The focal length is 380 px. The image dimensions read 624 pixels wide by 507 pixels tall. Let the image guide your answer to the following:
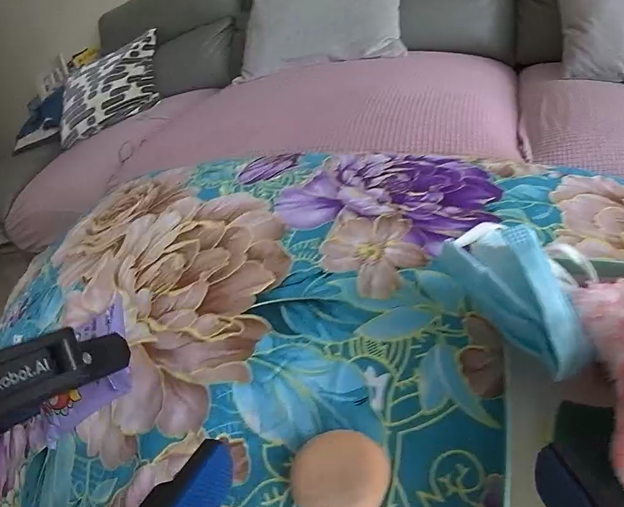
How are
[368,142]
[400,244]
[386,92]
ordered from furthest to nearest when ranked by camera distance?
[386,92]
[368,142]
[400,244]

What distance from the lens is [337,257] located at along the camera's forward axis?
289 mm

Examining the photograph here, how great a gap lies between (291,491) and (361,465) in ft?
0.128

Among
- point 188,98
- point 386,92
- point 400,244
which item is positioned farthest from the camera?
point 188,98

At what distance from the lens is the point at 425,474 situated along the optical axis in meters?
0.155

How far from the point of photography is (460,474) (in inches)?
5.87

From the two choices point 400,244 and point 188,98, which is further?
point 188,98

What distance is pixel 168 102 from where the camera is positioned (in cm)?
105.9

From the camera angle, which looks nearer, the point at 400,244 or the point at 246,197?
the point at 400,244

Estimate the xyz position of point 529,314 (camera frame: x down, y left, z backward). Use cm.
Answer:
(2.4, -9.3, -14.2)

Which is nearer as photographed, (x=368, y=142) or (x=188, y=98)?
(x=368, y=142)

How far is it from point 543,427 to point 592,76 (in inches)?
26.88

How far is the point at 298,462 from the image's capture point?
166 mm

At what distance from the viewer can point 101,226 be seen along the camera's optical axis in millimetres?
467

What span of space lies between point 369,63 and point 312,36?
6.57 inches

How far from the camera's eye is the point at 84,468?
0.213 m

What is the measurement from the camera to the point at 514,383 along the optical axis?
151 mm

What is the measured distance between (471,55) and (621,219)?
66.9 centimetres

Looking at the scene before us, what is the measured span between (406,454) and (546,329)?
9.4 cm

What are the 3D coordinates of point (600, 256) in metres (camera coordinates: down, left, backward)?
(-0.009, -0.207, -0.220)

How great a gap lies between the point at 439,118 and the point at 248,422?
1.384 ft

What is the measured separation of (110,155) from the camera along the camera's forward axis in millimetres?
830

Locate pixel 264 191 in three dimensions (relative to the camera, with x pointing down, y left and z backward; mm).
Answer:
(-66, 51, -396)
